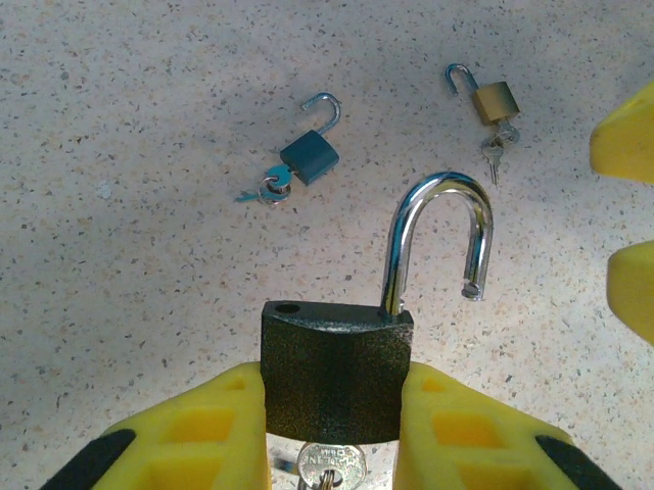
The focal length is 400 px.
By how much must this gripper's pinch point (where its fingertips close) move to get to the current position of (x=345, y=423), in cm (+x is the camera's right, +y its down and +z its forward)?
(0.3, 0.3, -1.0)

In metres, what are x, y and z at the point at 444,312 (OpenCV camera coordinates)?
(0.068, 0.040, 0.230)

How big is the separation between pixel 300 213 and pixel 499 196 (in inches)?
5.14

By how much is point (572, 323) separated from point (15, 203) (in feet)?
1.050

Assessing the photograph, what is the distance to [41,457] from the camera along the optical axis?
0.577 ft

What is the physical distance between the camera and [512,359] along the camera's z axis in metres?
0.231

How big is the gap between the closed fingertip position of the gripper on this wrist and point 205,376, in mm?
125

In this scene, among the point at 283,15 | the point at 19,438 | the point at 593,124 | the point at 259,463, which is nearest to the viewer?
the point at 259,463

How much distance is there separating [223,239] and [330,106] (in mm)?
106

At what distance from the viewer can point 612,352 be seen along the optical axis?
0.246 meters

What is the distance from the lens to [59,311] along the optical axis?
0.191 metres

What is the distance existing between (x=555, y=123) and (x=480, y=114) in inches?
2.41

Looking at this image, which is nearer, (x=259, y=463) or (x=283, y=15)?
(x=259, y=463)

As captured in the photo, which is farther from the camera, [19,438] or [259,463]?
[19,438]

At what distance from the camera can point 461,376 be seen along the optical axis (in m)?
0.223

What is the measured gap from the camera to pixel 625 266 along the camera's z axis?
7.1cm

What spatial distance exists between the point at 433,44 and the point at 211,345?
0.800 ft

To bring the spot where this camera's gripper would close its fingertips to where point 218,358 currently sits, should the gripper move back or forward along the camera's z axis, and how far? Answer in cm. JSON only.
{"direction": "forward", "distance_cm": 10.7}

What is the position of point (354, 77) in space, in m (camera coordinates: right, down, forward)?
(0.017, -0.108, 0.255)

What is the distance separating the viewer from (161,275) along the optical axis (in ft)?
0.669

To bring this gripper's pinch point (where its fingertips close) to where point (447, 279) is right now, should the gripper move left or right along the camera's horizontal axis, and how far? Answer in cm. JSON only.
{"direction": "right", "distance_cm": 7.0}

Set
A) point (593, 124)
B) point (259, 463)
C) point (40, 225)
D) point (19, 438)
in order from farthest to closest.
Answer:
point (593, 124), point (40, 225), point (19, 438), point (259, 463)

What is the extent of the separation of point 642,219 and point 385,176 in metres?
0.190

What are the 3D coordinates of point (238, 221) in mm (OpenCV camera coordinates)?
(-48, -13, 219)

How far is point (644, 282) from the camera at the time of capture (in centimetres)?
6.8

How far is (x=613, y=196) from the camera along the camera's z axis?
0.276 m

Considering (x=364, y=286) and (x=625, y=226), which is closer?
(x=364, y=286)
